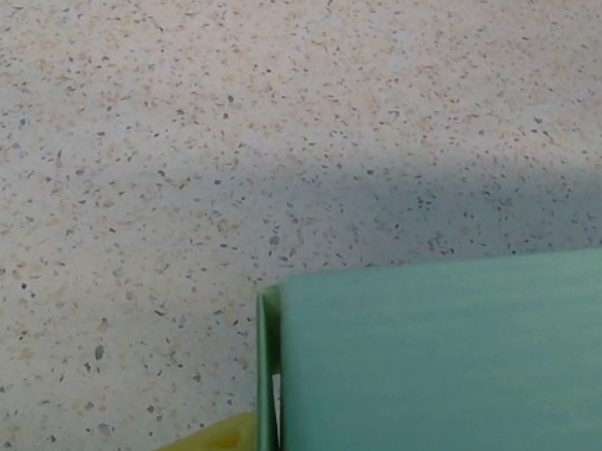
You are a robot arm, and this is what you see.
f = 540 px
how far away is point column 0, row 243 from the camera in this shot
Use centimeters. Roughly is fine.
Its depth is about 21 centimetres.
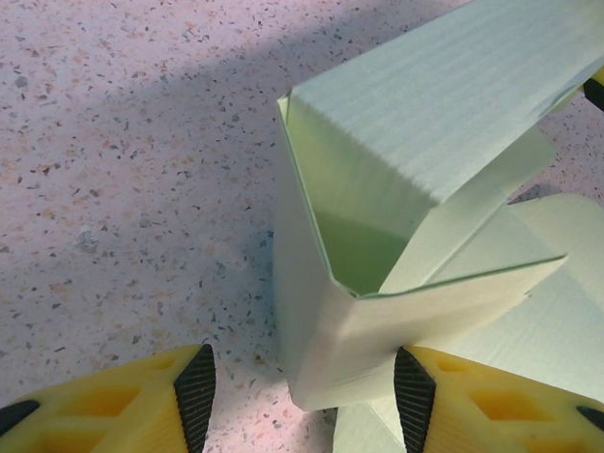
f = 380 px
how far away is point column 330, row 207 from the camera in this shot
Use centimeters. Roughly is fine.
Its depth is about 8 centimetres.
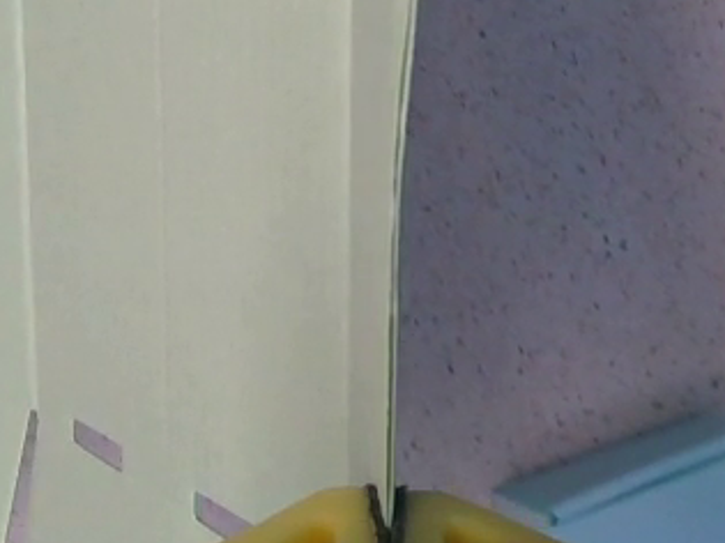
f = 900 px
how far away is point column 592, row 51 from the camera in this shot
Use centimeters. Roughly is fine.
Its depth is about 39 centimetres.
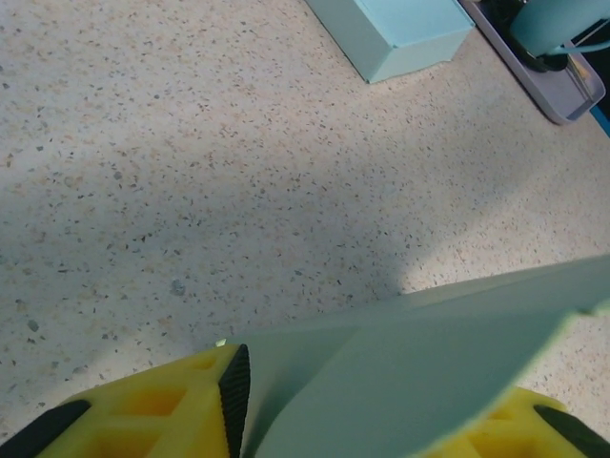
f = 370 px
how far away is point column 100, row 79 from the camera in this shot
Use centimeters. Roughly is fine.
Its depth is about 22 centimetres.
